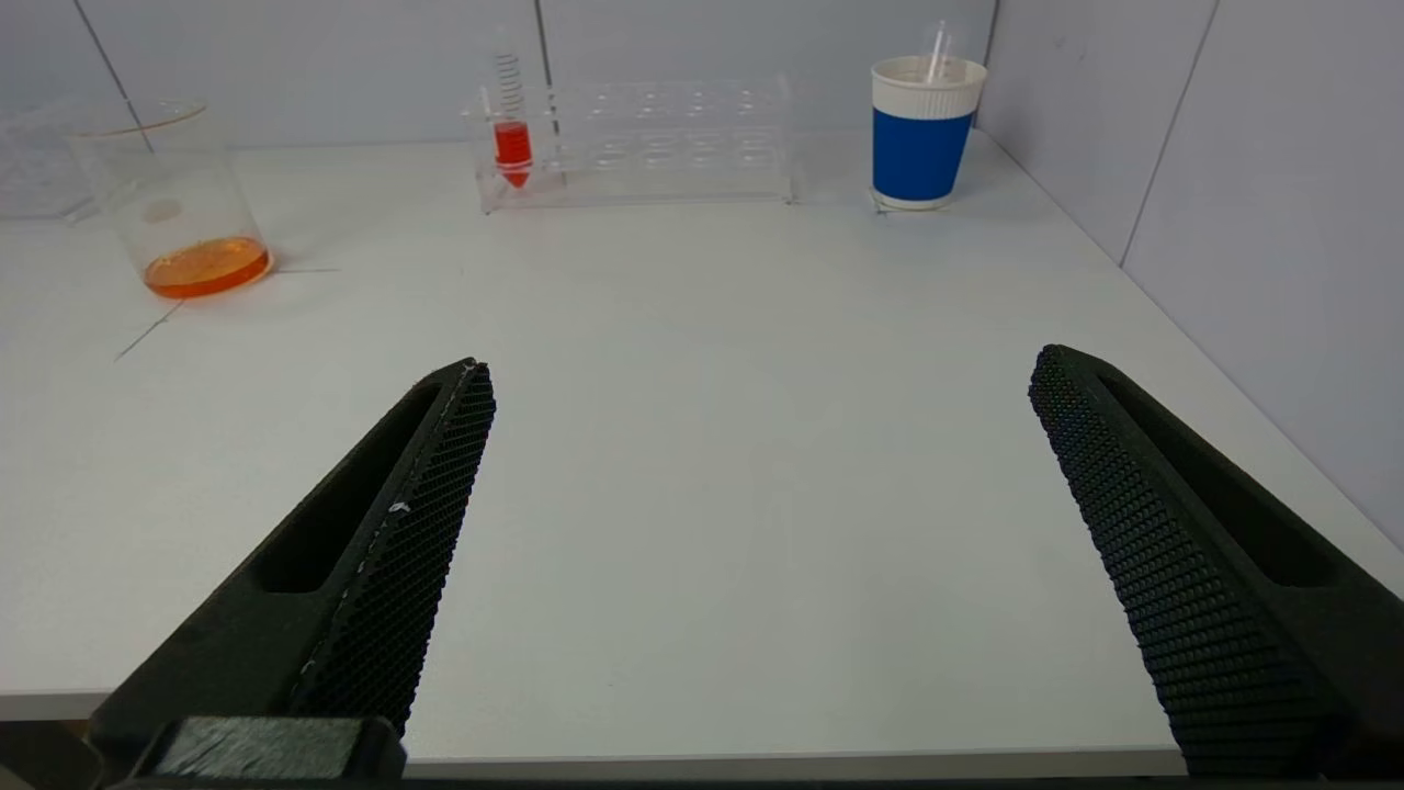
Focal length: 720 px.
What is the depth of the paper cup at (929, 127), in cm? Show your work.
True span ≈ 11.0 cm
Endpoints: (929, 56), (929, 209)
Span in pixels = 209 - 56 = 153 px
Depth = focal length · true span / span in pixels = 720 · 11.0 / 153 = 51.8 cm
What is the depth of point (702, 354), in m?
0.383
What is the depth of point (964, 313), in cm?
40.8
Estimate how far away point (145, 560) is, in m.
0.281
